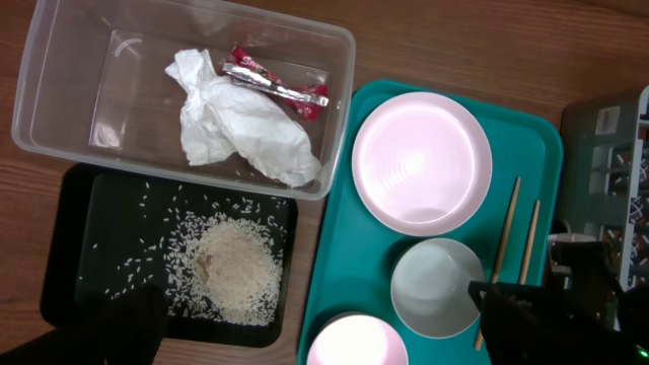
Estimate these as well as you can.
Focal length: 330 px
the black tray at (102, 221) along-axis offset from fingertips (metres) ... 0.27
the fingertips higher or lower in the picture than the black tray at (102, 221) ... lower
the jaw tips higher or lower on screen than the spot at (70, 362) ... higher
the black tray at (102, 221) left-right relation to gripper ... left
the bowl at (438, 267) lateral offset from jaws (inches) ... right by 6
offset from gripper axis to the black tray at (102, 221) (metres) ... left by 0.28 / down by 0.15
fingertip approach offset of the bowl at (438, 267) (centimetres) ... 27
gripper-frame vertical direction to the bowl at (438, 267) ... down
